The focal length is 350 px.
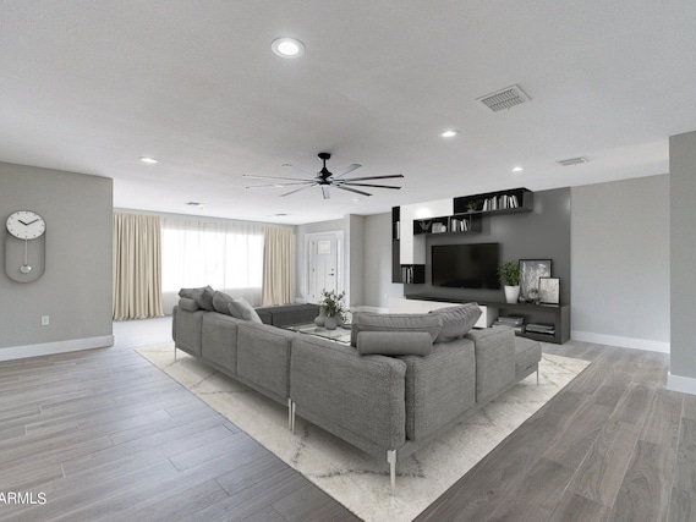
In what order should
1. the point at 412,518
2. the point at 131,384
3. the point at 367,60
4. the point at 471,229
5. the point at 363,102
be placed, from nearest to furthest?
the point at 412,518
the point at 367,60
the point at 363,102
the point at 131,384
the point at 471,229

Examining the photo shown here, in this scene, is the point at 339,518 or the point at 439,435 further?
the point at 439,435

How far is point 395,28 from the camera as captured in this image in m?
1.81

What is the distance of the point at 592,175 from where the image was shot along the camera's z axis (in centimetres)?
479

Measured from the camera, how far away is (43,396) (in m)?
3.13

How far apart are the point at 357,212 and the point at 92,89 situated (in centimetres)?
610

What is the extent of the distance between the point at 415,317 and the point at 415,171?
2.79 m

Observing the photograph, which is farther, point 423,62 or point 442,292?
point 442,292

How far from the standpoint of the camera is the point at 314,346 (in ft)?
7.76

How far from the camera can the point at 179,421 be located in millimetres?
2685

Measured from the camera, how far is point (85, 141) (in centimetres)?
349

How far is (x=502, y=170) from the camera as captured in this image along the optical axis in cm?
450

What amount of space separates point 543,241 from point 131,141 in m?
5.96

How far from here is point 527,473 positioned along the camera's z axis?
80.0 inches

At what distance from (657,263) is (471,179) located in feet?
9.22

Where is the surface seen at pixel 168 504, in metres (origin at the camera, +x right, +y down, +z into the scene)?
(-0.92, 1.24, 1.77)

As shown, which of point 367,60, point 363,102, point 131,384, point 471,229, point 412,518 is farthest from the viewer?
point 471,229

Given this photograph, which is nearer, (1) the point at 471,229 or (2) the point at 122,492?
(2) the point at 122,492

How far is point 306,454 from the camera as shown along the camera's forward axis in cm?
224

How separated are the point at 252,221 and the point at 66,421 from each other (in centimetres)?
733

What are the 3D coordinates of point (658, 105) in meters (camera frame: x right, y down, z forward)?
(2.42, -1.21, 2.68)

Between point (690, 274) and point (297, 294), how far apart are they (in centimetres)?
866

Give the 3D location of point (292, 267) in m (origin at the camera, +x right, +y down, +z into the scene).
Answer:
(-1.64, 0.18, 10.31)
